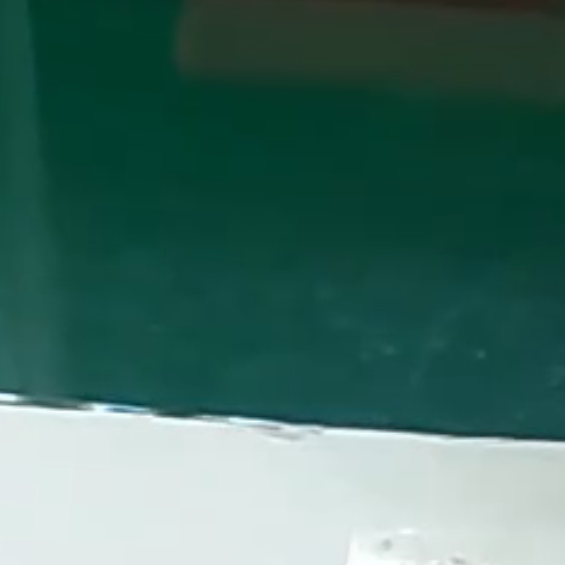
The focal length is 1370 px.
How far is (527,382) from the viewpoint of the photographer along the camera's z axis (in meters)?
0.499

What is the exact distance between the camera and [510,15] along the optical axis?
0.844 meters

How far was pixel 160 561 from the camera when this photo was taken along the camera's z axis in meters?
0.423

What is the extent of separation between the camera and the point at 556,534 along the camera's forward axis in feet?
1.389

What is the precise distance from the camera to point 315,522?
43.4 centimetres

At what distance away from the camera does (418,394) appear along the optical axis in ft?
1.611

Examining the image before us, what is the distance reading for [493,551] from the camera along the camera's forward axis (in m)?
0.420

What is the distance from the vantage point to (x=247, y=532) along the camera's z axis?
16.99 inches
